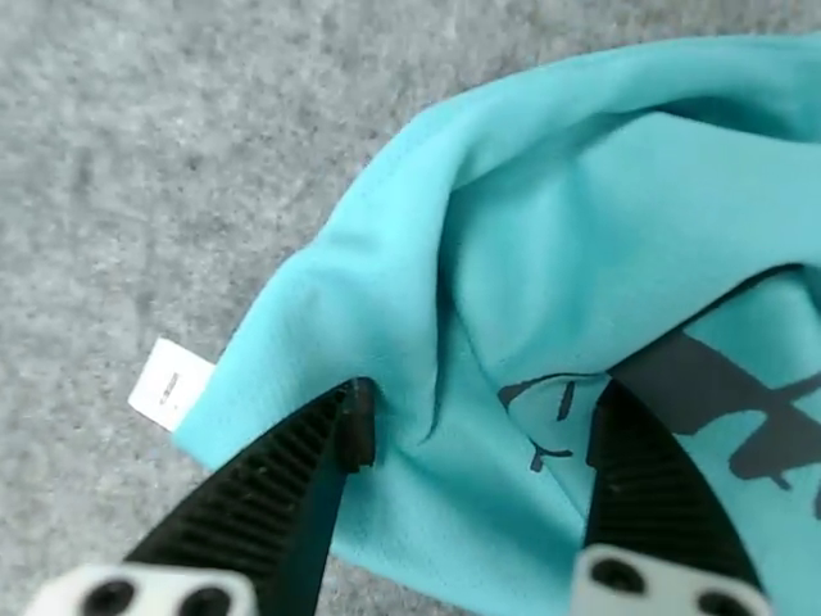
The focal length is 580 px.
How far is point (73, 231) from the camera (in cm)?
12.2
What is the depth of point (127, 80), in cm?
11.6
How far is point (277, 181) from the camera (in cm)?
12.1
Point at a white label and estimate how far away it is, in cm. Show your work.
Position in the image: (171, 380)
Edges: (150, 418), (187, 350)
Size in pixels = √((187 - 150)² + (418 - 350)²) = 77 px
Physical size ≈ 1.8 cm
Distance from the camera = focal length · physical size / size in pixels = 580 · 1.8 / 77 = 13.6 cm
